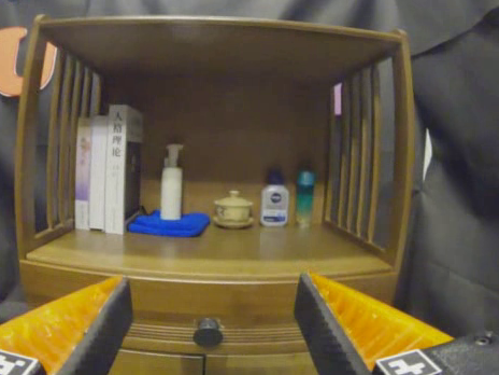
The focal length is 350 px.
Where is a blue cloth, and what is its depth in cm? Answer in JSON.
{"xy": [148, 225], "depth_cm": 63.4}
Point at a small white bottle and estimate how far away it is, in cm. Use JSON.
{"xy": [172, 177], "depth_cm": 72.8}
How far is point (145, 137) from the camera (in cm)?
77.0
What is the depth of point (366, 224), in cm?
57.5
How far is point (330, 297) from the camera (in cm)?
12.6
